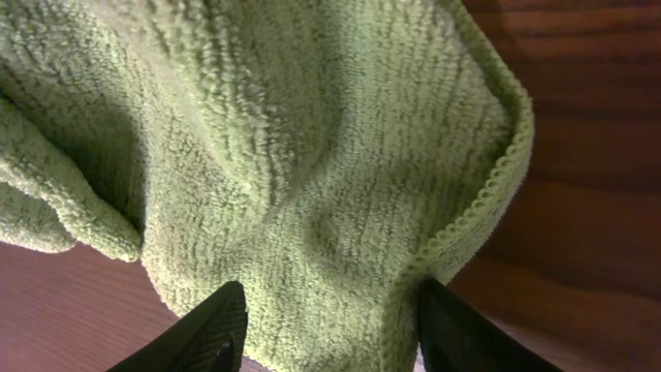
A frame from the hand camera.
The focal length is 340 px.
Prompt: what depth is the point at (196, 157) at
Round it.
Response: It's 4 inches away.

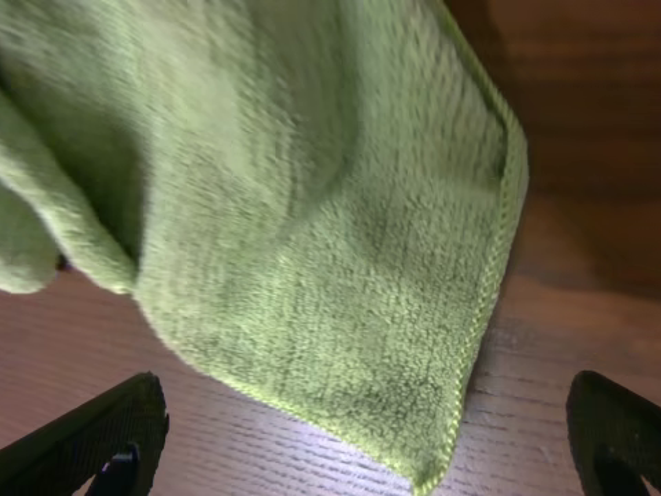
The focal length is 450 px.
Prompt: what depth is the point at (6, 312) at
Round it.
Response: It's 9 inches away.

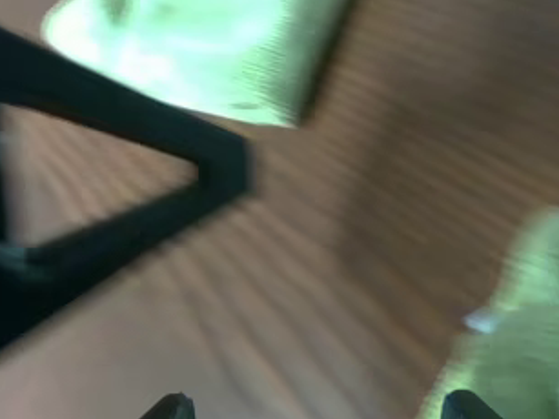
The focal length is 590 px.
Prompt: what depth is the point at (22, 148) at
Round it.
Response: It's 16 inches away.

